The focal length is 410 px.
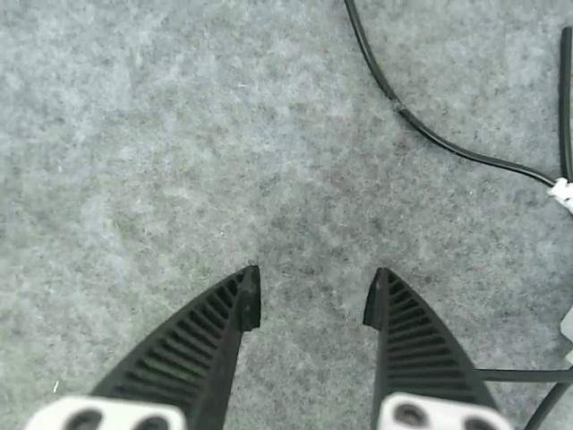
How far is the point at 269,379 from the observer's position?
0.153 metres

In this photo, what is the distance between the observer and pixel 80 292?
155 millimetres

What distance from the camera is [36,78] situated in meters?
0.164

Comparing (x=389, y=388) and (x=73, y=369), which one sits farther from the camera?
(x=73, y=369)

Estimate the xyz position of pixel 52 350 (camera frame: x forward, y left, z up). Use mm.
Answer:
(152, 86, -52)

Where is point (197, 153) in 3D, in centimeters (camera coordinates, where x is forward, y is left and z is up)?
(16.2, 3.4, 2.3)

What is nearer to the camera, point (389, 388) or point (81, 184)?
point (389, 388)

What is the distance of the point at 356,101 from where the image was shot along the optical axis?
0.167 m

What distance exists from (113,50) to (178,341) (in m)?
0.125

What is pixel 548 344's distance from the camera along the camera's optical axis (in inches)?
6.24

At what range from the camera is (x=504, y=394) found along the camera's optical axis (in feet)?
0.511

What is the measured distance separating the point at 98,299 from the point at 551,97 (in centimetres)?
19.9

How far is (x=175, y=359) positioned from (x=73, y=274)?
85 mm

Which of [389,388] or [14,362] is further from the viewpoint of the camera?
[14,362]

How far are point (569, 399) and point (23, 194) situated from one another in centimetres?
22.7

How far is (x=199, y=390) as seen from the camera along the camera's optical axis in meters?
0.085

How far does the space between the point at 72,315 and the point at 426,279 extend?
5.36 inches

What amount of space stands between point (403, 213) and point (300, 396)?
0.264ft

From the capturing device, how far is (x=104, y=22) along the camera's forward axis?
6.58 inches

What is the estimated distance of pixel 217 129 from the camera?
0.536ft

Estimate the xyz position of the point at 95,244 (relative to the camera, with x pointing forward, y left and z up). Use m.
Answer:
(0.157, 0.072, -0.013)
